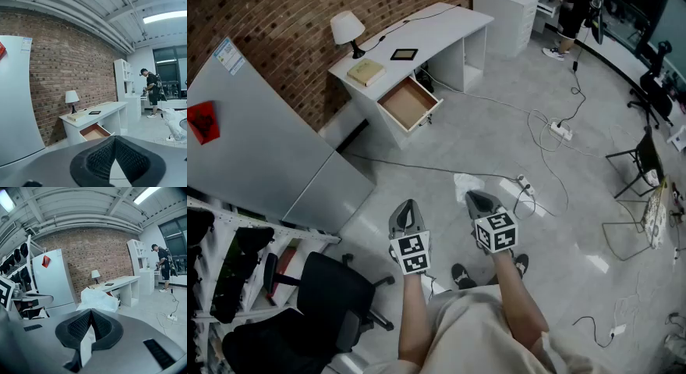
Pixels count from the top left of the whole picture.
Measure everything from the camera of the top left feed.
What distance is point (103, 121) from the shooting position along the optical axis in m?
1.639

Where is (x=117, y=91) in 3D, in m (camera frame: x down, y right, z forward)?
(-0.052, 0.709, 2.275)

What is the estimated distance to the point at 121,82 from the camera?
2154mm

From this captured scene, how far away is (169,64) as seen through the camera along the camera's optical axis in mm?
2116

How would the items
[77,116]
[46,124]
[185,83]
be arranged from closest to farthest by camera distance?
[77,116]
[46,124]
[185,83]

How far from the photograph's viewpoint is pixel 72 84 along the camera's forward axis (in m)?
1.391

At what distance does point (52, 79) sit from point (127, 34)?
8.927ft

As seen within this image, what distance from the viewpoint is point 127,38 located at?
2.396 metres

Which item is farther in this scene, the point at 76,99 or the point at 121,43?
the point at 121,43

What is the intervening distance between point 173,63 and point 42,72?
3.944 metres

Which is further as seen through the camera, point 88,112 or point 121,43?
point 121,43

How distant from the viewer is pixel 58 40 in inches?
47.68

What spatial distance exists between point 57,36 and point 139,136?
7.944 feet

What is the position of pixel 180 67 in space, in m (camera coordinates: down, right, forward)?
(-1.085, 3.218, 1.784)

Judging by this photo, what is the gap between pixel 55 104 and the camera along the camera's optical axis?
1182 millimetres

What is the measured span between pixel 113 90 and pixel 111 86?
0.127 m

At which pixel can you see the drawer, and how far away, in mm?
[95, 132], 991 mm

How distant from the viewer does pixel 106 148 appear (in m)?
0.079
